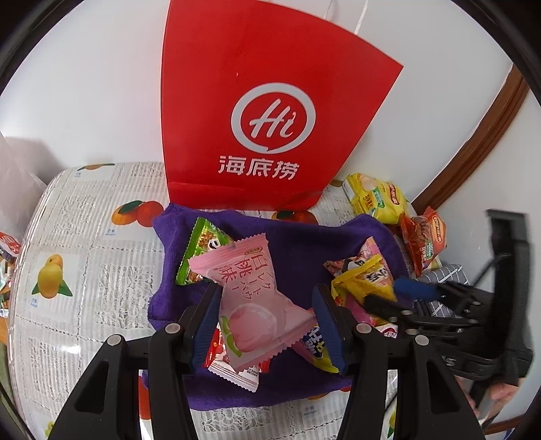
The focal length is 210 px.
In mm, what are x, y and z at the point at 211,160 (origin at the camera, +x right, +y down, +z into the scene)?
(-61, -83, 217)

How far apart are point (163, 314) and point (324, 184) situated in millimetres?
257

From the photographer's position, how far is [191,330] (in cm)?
7.5

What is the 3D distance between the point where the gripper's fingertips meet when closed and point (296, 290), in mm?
133

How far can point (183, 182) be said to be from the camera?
0.798 ft

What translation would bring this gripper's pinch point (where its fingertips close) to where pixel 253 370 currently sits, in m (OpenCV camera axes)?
(-0.010, 0.070, 0.005)

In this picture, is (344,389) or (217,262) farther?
(344,389)

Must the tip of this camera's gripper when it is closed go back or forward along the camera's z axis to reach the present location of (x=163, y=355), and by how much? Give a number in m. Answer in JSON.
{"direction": "back", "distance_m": 0.073}

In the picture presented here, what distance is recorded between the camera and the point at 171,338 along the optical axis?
67 millimetres

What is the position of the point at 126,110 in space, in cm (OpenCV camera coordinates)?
(-21.6, -19.1, 22.3)

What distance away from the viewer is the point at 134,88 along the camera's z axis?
196 mm

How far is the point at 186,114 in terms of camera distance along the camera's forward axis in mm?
162

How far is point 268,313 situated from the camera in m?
0.112

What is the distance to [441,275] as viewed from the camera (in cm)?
32.6

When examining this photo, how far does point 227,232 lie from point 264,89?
0.550 feet

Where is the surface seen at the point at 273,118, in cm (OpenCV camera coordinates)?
(0.7, -11.3, 17.9)

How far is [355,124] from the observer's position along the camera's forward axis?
19.3cm

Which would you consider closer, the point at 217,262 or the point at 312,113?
the point at 217,262

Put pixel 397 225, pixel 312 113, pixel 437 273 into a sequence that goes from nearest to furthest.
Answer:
pixel 312 113, pixel 437 273, pixel 397 225

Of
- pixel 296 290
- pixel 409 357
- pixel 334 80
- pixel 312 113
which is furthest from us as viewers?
pixel 296 290

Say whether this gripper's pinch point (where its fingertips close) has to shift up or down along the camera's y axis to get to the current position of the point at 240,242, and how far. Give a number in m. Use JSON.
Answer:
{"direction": "up", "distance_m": 0.030}

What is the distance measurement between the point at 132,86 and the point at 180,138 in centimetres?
15.3

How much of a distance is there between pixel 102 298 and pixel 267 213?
0.264m

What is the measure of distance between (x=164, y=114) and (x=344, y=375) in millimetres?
232

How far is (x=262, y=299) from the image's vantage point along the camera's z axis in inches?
4.55

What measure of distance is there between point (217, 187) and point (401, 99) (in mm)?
366

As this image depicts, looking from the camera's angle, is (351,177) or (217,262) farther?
(351,177)
